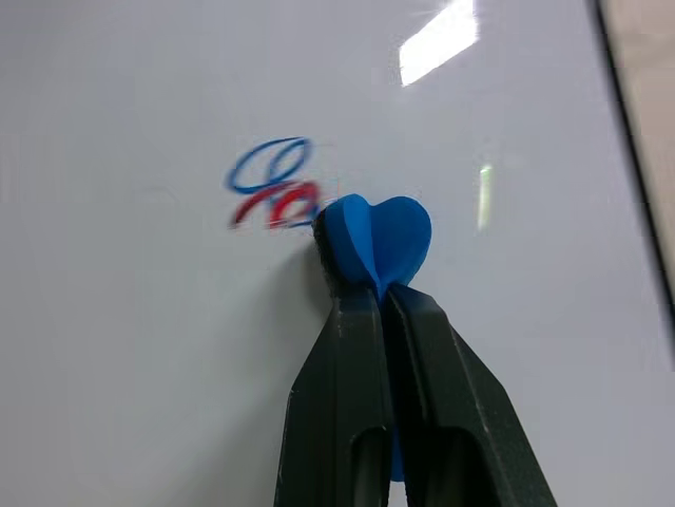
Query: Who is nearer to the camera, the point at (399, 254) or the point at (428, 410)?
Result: the point at (428, 410)
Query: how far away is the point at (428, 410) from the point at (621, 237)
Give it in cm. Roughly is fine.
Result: Looks like 10 centimeters.
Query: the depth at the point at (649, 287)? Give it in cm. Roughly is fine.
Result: Looks like 12 centimeters.
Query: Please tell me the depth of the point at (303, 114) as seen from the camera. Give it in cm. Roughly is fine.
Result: It's about 12 centimeters away.
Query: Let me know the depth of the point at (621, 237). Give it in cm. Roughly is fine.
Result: It's roughly 13 centimeters from the lens.
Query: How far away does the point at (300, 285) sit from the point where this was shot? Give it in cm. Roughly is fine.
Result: That's 12 centimeters.
